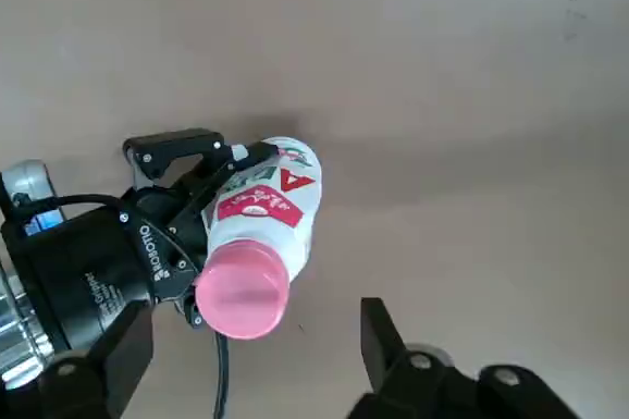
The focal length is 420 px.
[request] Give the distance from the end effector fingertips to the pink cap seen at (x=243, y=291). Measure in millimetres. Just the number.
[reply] 26
